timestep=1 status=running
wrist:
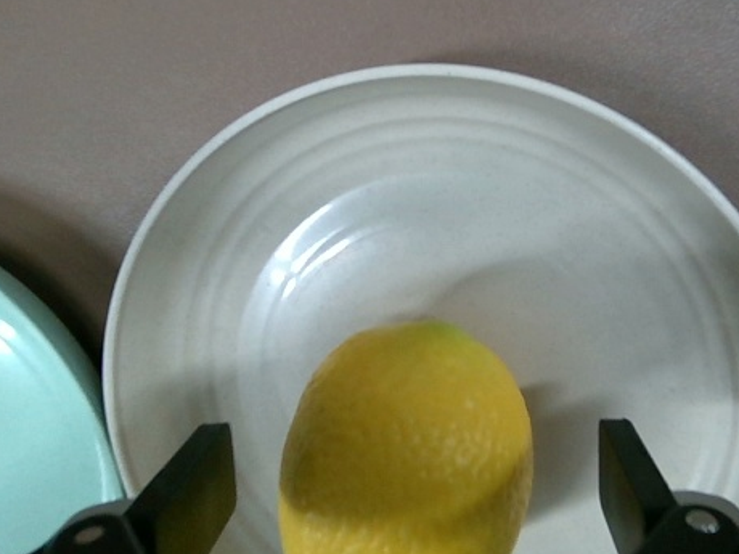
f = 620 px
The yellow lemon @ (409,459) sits 13.1 centimeters from the camera.
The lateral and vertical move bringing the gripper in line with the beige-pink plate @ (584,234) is 4.6 centimeters right and 5.0 centimeters up.
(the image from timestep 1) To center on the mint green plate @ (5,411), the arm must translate left.
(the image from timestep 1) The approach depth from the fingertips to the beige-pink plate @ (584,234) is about 1.5 centimeters.
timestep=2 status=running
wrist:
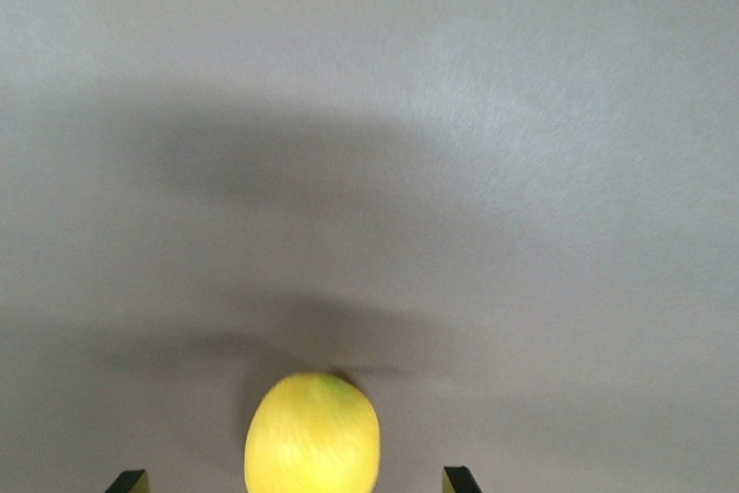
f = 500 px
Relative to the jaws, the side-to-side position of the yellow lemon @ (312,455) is 0.4 centimeters right.
